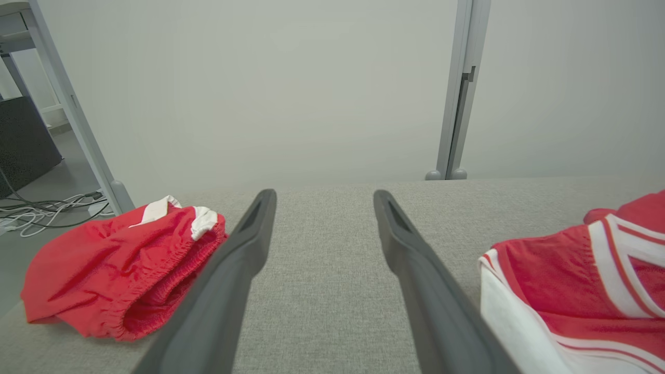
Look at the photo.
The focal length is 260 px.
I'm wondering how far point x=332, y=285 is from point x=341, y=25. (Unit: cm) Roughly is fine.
54 cm

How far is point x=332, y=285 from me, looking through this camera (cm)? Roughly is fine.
23 cm

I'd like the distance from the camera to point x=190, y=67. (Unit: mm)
607 mm

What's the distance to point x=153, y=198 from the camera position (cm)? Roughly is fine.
80 cm

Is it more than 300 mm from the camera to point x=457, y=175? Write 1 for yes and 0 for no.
1

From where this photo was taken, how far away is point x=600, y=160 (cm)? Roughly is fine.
65 cm

